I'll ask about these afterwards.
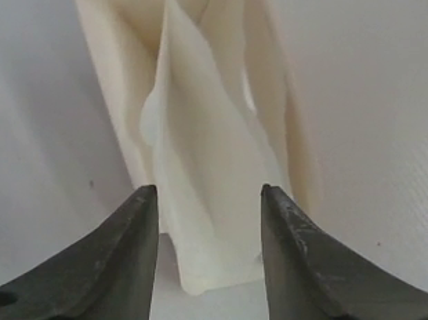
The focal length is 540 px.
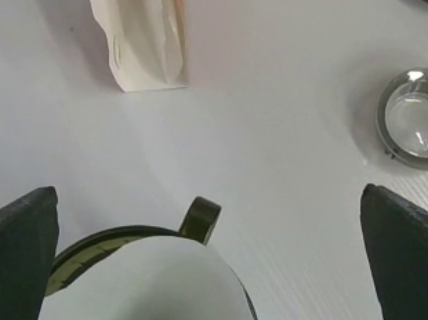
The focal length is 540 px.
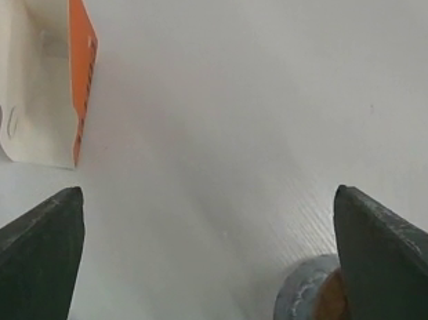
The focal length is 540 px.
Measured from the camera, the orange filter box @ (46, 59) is 491 millimetres away.
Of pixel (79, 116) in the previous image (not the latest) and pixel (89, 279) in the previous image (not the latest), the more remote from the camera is pixel (79, 116) in the previous image (not the latest).
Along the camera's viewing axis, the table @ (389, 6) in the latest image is 555 millimetres out.
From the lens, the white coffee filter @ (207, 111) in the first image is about 182 millimetres away.
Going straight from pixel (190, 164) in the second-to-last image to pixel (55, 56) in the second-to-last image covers 153 millimetres.
